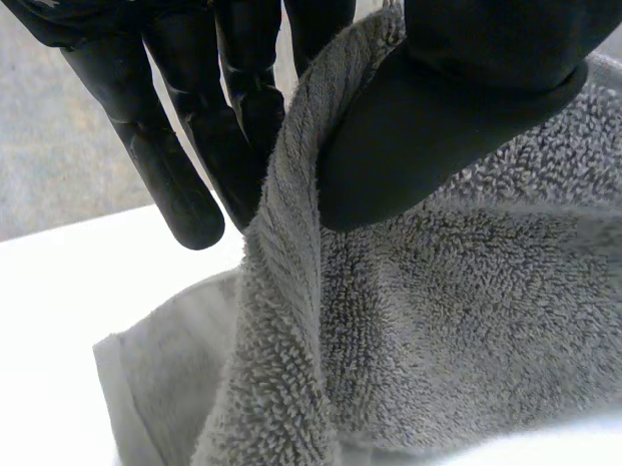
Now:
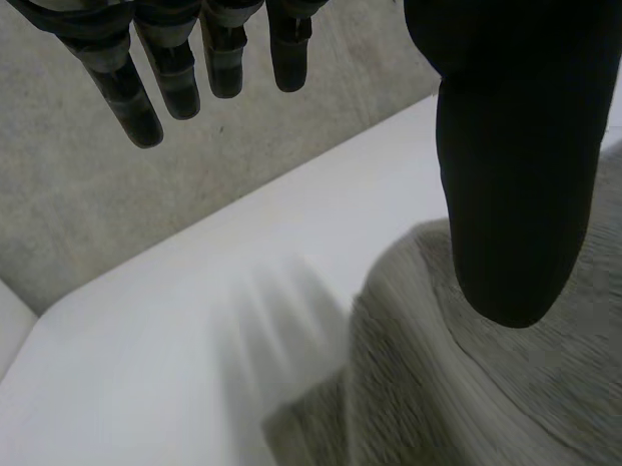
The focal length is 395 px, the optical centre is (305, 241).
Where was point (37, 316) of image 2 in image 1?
out of view
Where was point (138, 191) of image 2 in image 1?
[70, 169]
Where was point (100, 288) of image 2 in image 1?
[5, 250]
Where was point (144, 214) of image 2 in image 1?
[71, 192]
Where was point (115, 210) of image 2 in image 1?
[42, 181]
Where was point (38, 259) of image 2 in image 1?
out of view
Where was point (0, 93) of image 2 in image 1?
out of view
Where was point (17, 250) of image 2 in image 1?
out of view
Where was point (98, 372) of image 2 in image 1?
out of view
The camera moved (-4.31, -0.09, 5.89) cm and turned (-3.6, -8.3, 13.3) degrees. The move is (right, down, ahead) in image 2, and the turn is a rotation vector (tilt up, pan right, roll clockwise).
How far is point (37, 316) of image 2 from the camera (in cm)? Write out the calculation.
Match in image 1: out of view, so can't triangulate
Depth ≈ 56.1 cm
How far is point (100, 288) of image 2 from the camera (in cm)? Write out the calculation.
Match in image 1: (5, 250)
Lens distortion: small
Without the rotation = (5, 250) rotated by (3.6, 8.3, -13.3) degrees = (94, 282)
Disparity in x = 94 − 100 = -6 px, too small to triangulate
Depth ≈ 53.0 cm
